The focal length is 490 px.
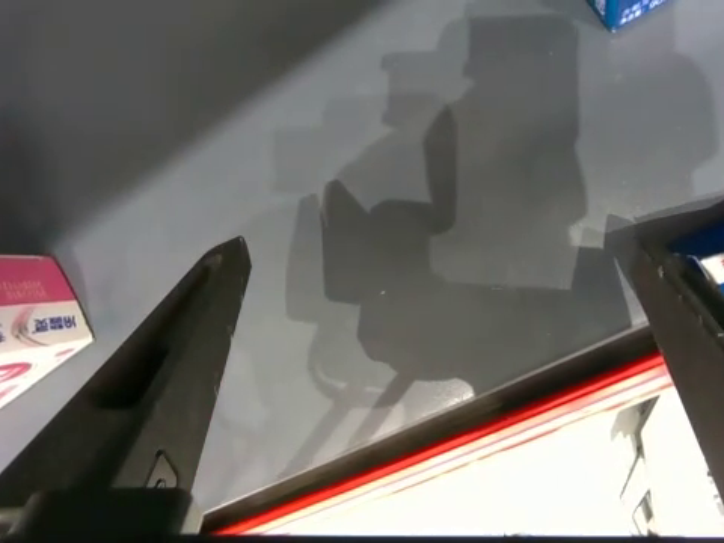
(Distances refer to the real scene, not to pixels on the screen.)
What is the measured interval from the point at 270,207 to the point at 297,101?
3.9 cm

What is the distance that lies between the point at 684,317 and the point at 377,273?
97mm

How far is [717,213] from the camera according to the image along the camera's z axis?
13.5 centimetres

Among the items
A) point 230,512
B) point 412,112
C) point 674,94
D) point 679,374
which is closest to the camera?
point 679,374

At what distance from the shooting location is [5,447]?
0.243m

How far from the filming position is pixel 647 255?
0.369ft

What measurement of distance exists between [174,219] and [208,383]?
11.4 centimetres

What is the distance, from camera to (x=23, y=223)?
0.239 meters

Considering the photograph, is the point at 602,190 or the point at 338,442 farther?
the point at 338,442

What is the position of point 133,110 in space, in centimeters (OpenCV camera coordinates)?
(-9.3, -6.6, 21.3)

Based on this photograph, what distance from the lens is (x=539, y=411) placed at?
15.3cm

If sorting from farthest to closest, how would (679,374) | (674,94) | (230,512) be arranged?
(230,512) > (674,94) > (679,374)

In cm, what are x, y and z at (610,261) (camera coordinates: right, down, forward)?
(7.5, -0.3, 14.4)

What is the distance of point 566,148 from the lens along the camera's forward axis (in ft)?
0.483

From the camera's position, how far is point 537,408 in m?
0.153

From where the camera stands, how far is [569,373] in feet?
0.494

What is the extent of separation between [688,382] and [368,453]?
0.109m

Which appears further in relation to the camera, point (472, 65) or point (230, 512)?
point (230, 512)

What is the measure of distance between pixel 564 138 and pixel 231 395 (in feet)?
0.494

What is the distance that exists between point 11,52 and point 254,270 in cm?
16.0

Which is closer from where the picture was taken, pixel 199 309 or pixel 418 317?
pixel 199 309

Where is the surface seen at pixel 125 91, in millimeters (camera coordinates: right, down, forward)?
(-97, -74, 214)

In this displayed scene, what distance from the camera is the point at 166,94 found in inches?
8.11
